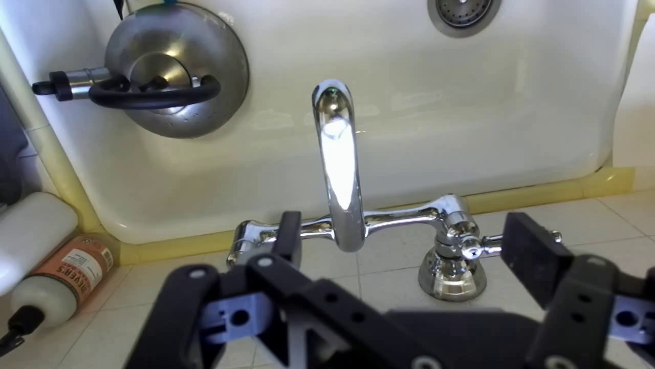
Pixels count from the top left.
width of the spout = 0.026 meters
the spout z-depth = 0.253 meters
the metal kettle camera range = 0.472 meters
